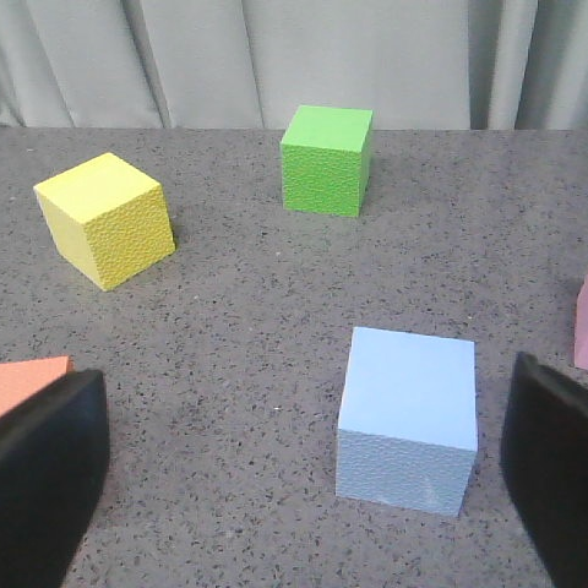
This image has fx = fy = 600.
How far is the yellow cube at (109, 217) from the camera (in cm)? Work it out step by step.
True size ≈ 8.6 cm
Endpoints: (84, 163), (135, 274)
Apparent size = √((135 - 84)² + (274 - 163)²) = 122 px
Distance = focal length · true size / apparent size = 600 · 8.6 / 122 = 42.3 cm
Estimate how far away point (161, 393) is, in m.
0.351
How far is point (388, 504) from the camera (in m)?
0.298
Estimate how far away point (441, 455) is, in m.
0.260
